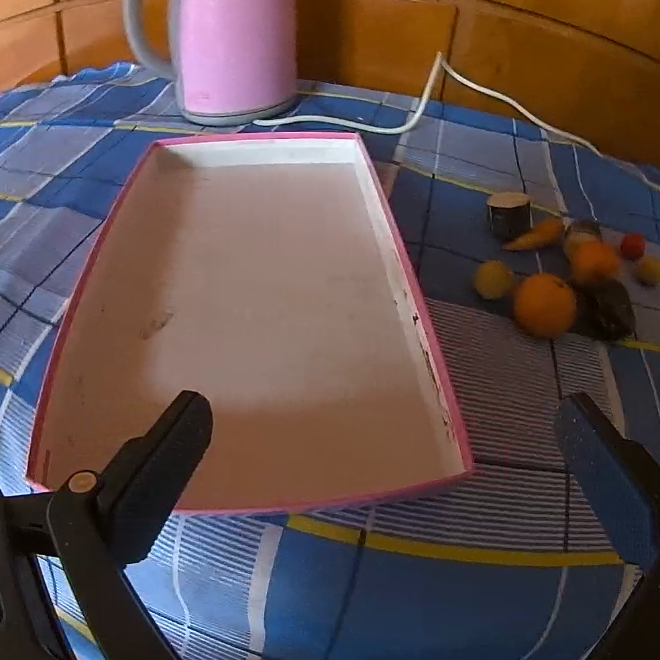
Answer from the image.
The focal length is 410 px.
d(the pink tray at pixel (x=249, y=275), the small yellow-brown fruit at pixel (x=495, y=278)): 154 mm.
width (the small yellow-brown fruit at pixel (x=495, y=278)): 26 mm.
